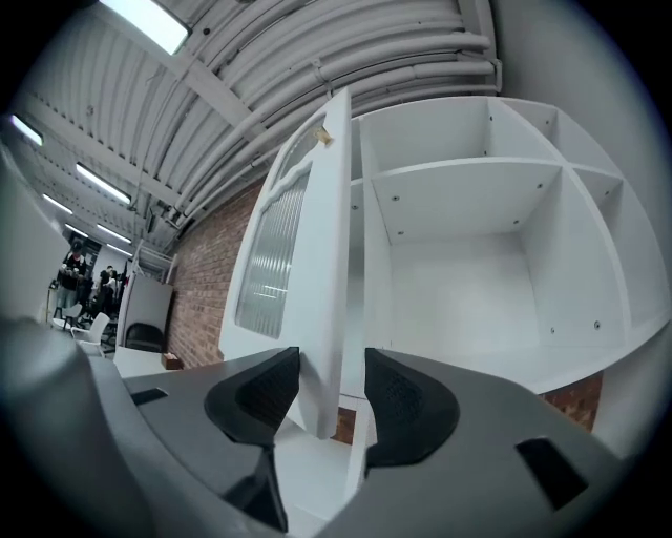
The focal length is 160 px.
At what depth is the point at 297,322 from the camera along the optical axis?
0.403ft

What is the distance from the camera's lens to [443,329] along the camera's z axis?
325 millimetres

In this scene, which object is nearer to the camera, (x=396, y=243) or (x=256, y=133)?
(x=396, y=243)

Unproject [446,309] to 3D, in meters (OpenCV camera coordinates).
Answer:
(0.273, 0.097, 0.335)

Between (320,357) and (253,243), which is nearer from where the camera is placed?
(320,357)

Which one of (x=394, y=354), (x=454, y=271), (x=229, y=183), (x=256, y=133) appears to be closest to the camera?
(x=394, y=354)

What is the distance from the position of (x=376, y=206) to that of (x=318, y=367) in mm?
282

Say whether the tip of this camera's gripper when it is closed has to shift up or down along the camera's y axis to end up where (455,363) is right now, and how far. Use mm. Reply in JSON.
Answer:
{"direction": "down", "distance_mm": 168}

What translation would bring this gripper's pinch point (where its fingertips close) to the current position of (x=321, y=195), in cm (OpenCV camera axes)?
(-0.6, -12.6, 4.0)

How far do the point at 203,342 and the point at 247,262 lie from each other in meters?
1.06

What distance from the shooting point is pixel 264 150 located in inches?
42.01

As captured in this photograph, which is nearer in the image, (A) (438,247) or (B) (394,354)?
(B) (394,354)

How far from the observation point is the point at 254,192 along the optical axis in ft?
3.88

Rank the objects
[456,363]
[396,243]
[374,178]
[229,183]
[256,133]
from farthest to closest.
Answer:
[229,183], [256,133], [396,243], [456,363], [374,178]

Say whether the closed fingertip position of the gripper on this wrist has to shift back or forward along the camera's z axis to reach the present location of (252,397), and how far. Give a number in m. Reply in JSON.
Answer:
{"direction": "back", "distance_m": 0.049}

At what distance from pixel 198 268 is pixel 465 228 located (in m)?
1.88

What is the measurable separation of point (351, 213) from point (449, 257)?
285mm

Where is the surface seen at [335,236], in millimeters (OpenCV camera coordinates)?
(0, -27, 126)

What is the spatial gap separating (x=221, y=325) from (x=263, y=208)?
853mm

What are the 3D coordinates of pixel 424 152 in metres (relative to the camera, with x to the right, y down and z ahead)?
(0.307, -0.401, 0.427)

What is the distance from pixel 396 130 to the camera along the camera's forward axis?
382 mm

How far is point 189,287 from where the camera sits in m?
1.25

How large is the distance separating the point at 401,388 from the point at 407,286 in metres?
0.36

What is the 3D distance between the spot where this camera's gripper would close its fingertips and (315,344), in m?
0.008

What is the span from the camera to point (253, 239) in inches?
11.81

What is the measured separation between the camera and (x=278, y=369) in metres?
0.08

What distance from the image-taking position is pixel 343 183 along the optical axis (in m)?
0.14
